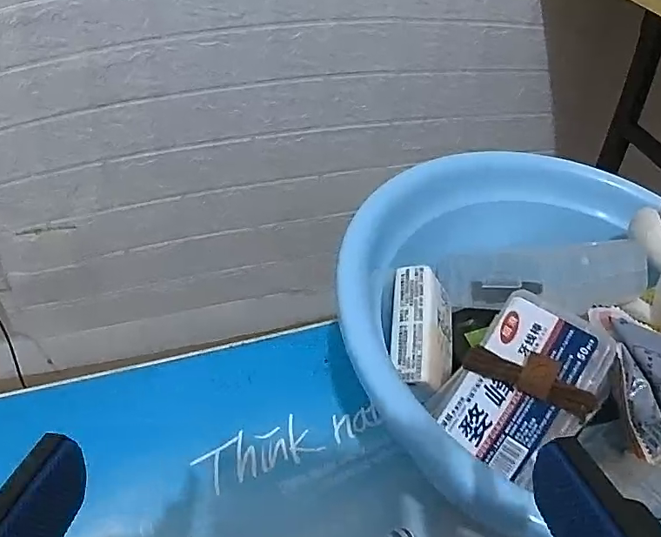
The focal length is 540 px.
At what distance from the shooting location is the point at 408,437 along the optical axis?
0.172m

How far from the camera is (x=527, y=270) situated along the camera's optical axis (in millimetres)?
254

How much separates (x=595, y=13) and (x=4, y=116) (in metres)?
0.851

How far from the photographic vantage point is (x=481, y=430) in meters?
0.203

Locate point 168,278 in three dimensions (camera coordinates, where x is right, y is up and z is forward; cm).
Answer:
(-25.0, -1.5, 79.8)

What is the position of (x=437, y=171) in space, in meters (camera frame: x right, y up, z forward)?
(0.062, 0.057, 0.303)

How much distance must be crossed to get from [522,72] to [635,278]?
1.968ft

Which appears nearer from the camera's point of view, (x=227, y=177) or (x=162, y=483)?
(x=162, y=483)

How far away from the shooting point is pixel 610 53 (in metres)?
0.753

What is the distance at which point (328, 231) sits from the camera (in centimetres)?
83.5

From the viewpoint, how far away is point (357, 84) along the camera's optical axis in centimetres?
68.0

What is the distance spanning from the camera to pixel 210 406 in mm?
284

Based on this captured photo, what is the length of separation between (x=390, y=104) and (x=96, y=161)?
402mm

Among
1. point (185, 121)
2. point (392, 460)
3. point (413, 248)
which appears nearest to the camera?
point (392, 460)

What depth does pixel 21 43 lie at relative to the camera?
1.628ft

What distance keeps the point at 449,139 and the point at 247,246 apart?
349 millimetres

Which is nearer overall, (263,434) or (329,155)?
(263,434)

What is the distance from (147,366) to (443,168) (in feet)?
0.691

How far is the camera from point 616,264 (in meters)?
0.236

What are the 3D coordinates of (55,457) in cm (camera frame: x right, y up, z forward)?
(-5.3, -3.7, 9.0)

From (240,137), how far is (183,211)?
0.136 metres

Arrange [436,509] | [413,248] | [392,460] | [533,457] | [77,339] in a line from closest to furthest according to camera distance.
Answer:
[533,457], [436,509], [392,460], [413,248], [77,339]

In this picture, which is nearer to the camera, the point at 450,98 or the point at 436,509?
the point at 436,509
